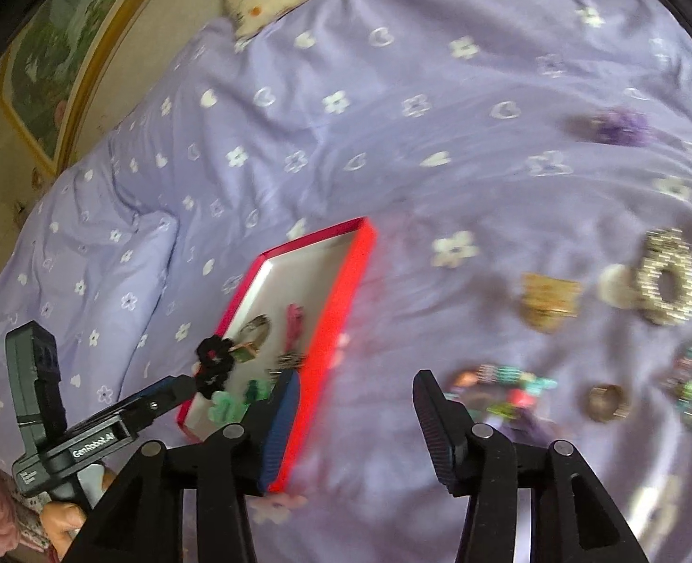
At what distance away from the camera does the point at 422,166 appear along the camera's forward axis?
0.34 metres

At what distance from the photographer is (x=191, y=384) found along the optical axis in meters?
0.18

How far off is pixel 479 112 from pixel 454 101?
55 millimetres

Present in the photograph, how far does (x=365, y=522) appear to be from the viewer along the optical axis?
5.15 inches

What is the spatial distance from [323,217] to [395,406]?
31.2 cm

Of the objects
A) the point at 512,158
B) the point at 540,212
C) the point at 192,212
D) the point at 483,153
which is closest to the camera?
the point at 540,212

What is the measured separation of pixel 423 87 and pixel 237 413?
21.01 inches

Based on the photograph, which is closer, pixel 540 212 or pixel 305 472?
pixel 305 472

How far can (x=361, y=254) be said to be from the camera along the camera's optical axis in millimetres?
299

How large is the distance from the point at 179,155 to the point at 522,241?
2.361 feet

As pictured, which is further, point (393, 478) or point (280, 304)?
point (280, 304)

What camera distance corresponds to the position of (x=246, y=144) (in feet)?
1.73

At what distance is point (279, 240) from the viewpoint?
47.6 centimetres

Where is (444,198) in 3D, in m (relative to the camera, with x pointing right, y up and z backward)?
(0.103, 0.089, -0.288)

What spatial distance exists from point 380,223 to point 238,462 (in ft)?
0.99

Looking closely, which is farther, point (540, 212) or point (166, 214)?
point (166, 214)

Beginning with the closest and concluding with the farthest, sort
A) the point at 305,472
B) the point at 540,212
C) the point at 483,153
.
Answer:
the point at 305,472 → the point at 540,212 → the point at 483,153

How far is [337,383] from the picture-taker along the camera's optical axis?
22.6cm

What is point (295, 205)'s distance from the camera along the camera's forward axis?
49.3cm

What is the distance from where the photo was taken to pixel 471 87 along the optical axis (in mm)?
351

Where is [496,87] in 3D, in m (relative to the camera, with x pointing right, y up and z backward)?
(0.227, 0.304, -0.329)

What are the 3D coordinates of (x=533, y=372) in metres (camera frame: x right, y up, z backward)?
(0.116, -0.054, -0.146)

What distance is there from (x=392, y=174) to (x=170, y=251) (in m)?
0.67
